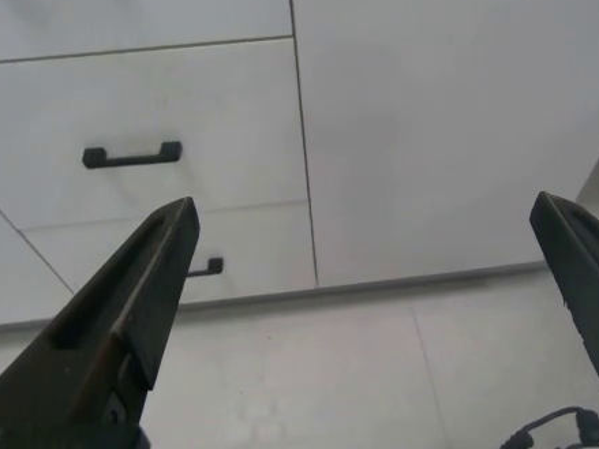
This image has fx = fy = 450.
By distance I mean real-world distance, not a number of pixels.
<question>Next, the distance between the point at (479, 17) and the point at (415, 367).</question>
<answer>about 572 mm</answer>
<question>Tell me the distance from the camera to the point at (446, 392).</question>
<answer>about 737 mm</answer>
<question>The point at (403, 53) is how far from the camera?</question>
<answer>about 448 mm</answer>
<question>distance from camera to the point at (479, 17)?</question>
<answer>about 422 mm</answer>
